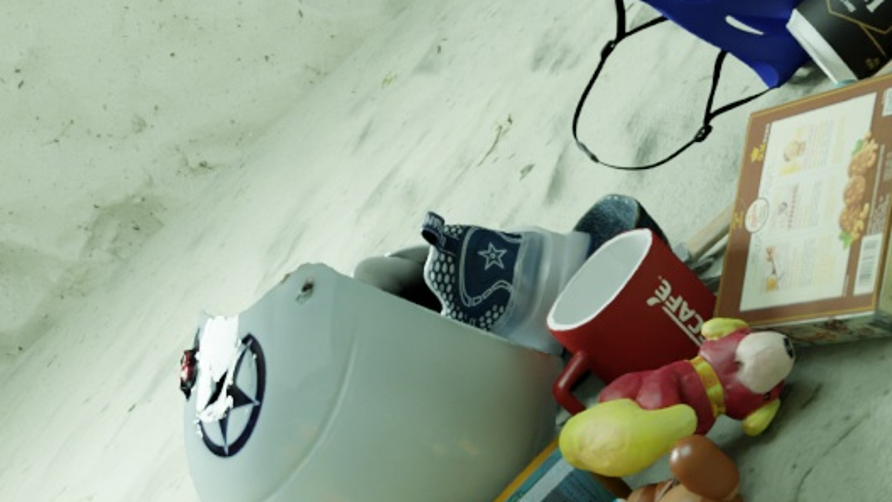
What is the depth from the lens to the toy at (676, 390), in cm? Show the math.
Edge pixels: (575, 468), (787, 338)
Real size parallel to the image plane: about 13.8 cm
Size in pixels = sqrt((787 - 575)^2 + (468 - 338)^2) = 249 px
Focal length: about 1550 px
Distance = focal length * real size / size in pixels = 1550 * 13.8 / 249 = 85.9 cm
